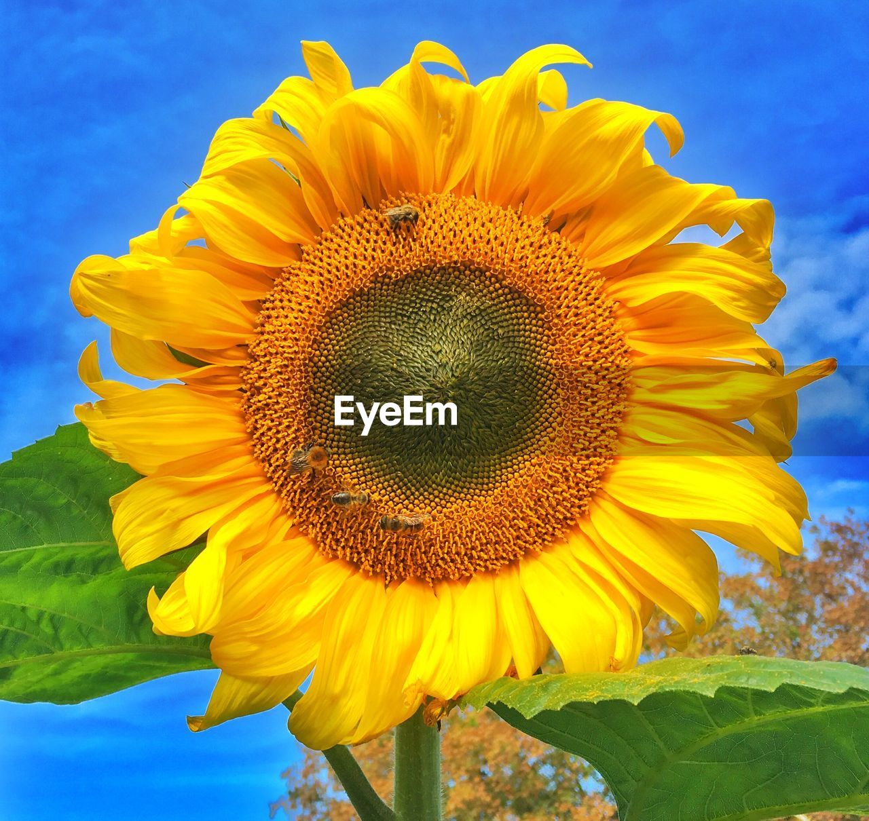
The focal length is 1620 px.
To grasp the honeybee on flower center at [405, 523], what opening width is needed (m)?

0.005 m

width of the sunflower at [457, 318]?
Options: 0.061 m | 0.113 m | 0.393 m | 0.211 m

0.211 m

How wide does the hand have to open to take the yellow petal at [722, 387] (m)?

0.017 m

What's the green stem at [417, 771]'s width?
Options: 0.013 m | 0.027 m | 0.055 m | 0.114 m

0.013 m

